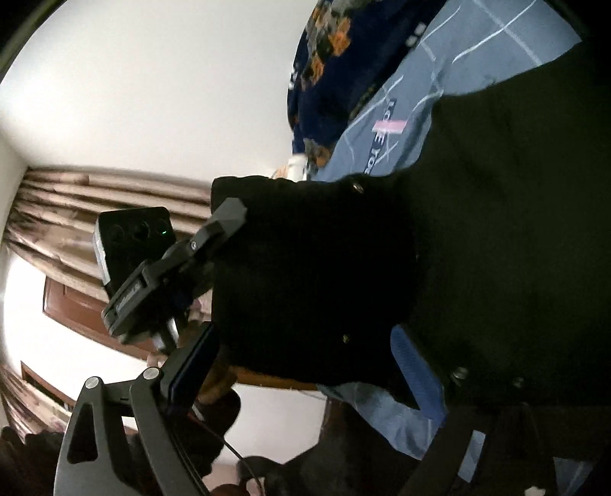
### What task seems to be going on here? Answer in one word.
Folding

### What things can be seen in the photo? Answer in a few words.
Black cloth, blue patterned fabric, floral fabric, curtains, grippers, white wall

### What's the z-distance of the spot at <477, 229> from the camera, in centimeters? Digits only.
11.8

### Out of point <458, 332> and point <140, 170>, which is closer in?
point <458, 332>

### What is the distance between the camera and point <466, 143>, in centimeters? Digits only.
12.1

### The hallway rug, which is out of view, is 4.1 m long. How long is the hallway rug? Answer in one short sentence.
The hallway rug is 4.1 m long.

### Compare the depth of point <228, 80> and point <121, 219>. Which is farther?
point <228, 80>

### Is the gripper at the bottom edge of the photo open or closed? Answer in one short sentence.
The gripper looks open.

